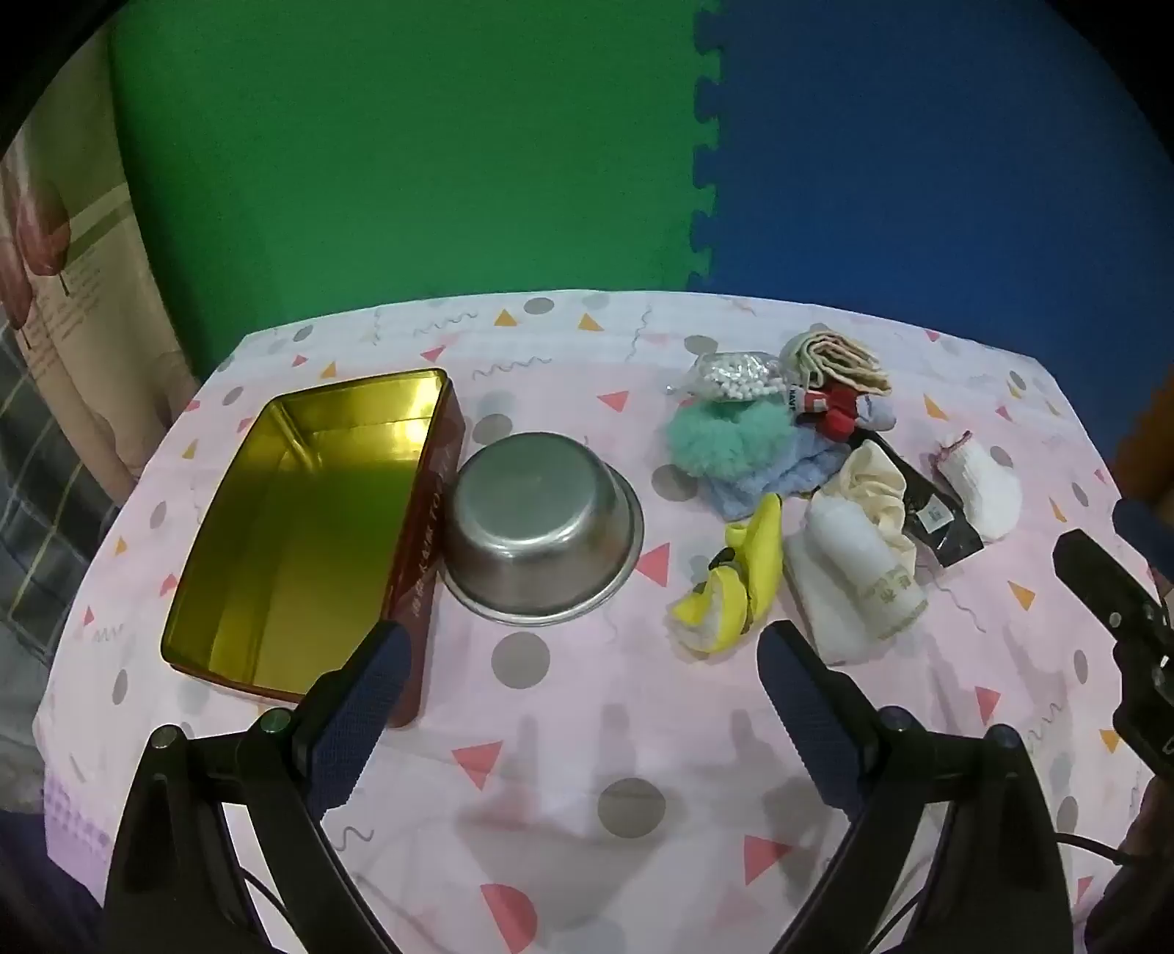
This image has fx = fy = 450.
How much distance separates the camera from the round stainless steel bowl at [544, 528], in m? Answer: 0.231 m
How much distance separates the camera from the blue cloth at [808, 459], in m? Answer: 0.273 m
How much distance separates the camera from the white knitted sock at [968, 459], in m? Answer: 0.245 m
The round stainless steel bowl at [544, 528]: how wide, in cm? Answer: 11.6 cm
